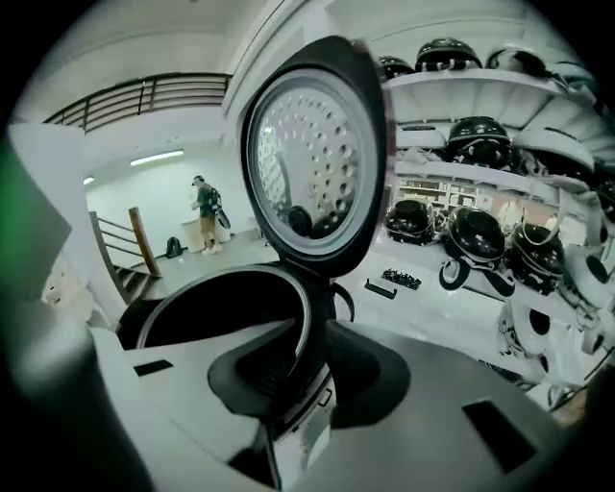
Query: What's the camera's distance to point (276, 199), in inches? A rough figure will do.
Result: I'd estimate 10 inches.
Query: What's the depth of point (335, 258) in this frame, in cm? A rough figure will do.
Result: Depth: 18 centimeters.
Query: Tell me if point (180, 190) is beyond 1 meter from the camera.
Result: Yes
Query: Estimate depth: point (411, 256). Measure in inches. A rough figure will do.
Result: Around 27 inches.
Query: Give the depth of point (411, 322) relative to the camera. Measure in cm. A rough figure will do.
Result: I'd say 60 centimeters.
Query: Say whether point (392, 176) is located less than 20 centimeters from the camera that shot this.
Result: Yes
